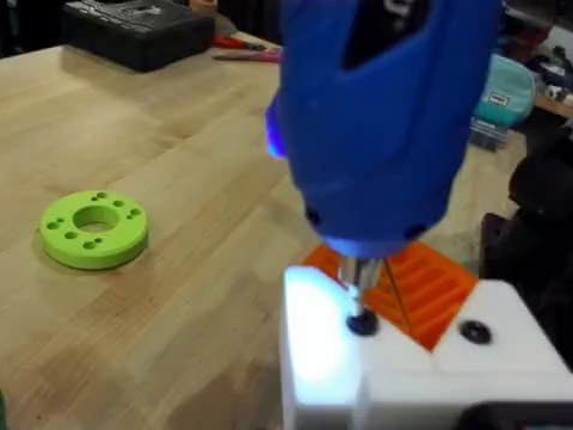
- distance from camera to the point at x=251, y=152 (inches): 22.5
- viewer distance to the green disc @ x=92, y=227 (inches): 15.2
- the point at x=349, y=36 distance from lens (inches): 3.2
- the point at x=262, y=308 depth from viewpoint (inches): 14.3
